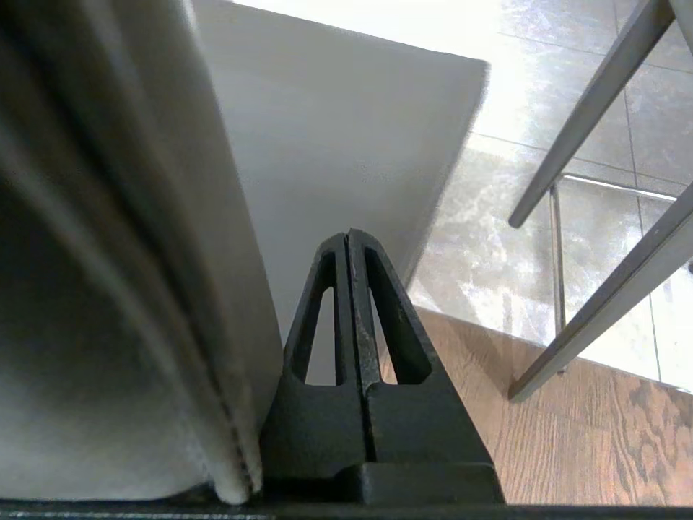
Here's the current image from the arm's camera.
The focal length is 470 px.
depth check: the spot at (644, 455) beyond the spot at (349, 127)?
Yes
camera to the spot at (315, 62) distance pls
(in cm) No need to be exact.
36 cm
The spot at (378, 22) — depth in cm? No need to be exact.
165 cm
